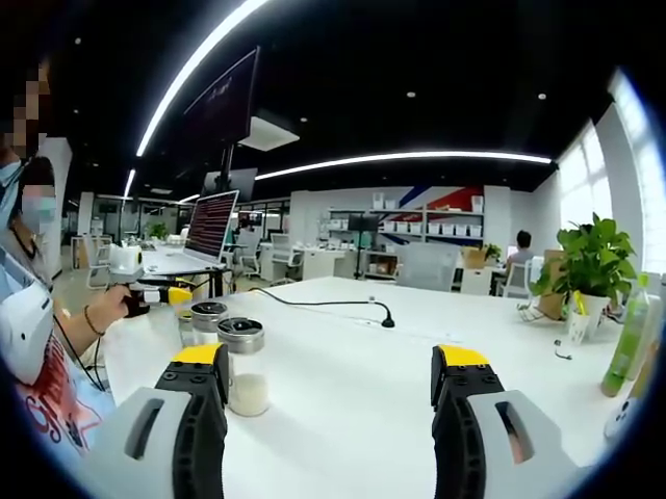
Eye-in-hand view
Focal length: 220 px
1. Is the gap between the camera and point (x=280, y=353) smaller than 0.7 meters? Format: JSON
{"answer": true}
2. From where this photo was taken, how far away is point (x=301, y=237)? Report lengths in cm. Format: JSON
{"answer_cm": 573.7}
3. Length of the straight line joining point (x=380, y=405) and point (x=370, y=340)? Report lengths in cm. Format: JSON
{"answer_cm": 22.7}
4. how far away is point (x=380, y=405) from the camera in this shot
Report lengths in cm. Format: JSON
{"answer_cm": 24.2}
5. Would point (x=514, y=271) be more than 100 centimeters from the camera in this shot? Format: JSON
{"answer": true}
